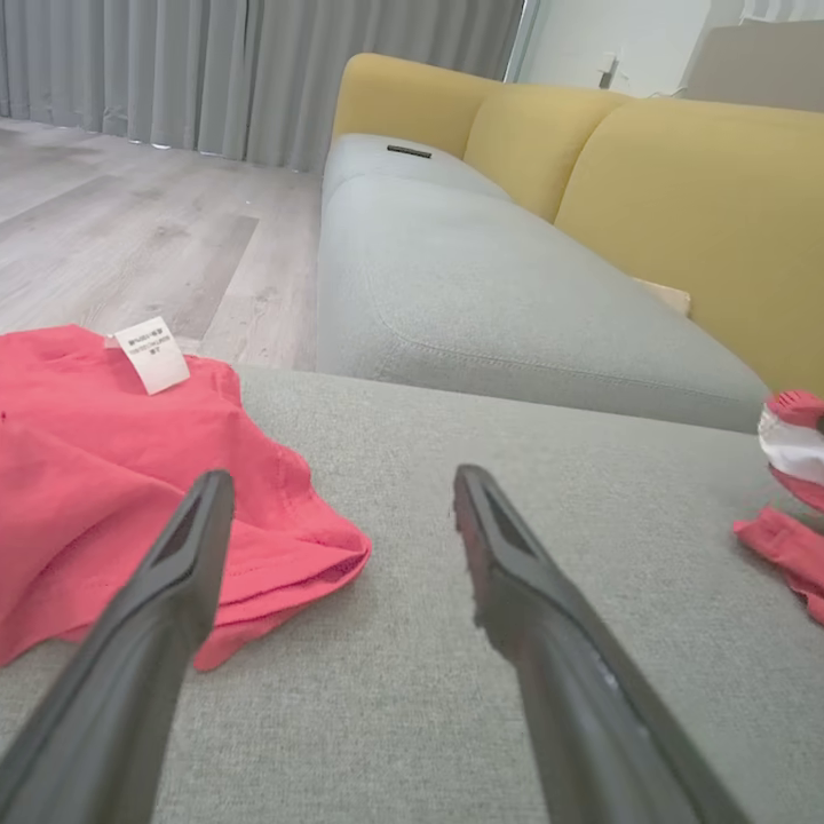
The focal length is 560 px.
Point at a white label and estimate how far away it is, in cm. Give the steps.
Position in the image: (149, 345)
Endpoints: (136, 323), (171, 385)
Size in the image = √((171 − 136)² + (385 − 323)²) = 71 px
Physical size ≈ 3.4 cm
Depth = focal length × physical size ÷ size in the image = 560 × 3.4 ÷ 71 = 26.8 cm
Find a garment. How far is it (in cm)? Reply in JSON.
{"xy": [26, 522], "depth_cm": 17.7}
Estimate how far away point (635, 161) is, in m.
1.218
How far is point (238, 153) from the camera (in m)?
3.414
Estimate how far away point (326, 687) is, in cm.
20.4
